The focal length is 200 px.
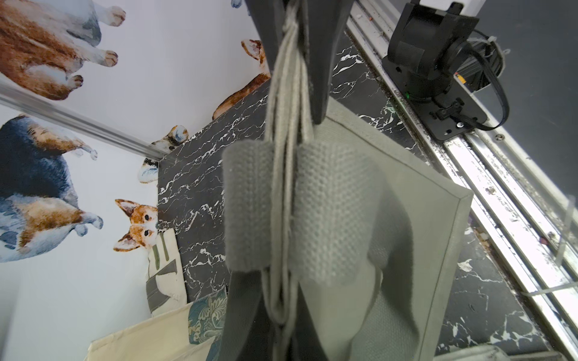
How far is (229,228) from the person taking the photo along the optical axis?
0.068 metres

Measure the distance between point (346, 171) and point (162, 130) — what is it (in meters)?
0.769

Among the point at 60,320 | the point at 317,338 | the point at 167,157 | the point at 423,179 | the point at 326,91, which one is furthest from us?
the point at 167,157

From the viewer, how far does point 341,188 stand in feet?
0.209

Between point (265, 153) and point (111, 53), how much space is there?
0.621 meters

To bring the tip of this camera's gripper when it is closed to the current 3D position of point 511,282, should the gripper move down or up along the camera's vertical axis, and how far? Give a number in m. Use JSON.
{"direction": "down", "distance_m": 0.076}

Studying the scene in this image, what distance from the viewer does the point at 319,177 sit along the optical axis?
0.208 ft

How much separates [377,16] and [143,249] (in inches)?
32.96

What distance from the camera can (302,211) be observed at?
0.216 ft

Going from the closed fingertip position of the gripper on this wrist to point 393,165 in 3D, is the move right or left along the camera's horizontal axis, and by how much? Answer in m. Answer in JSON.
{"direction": "right", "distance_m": 0.093}

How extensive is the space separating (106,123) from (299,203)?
30.58 inches

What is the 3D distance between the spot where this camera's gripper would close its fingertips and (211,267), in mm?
458

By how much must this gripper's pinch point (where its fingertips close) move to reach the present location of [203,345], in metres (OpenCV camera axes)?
(-0.121, 0.190, 0.210)

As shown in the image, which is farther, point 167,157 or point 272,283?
point 167,157

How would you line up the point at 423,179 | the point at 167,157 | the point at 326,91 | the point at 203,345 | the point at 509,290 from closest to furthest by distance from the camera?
the point at 326,91 → the point at 423,179 → the point at 509,290 → the point at 203,345 → the point at 167,157

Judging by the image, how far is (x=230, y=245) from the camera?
0.068 metres

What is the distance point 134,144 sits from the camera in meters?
0.687

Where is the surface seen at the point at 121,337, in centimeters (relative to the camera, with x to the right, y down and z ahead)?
(-20.6, 19.3, 25.8)

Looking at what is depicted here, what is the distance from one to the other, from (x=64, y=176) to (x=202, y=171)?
12.96 inches

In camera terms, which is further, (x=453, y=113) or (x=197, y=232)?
(x=197, y=232)

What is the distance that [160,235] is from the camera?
1.941 ft

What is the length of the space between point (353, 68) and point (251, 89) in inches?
12.83

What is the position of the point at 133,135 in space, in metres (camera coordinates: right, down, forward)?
(-0.495, -0.126, 0.668)

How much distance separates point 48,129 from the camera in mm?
523

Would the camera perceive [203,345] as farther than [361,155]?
Yes

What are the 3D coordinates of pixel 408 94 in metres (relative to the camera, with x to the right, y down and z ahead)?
(0.225, -0.137, 0.363)

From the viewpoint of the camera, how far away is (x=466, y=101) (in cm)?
32.2
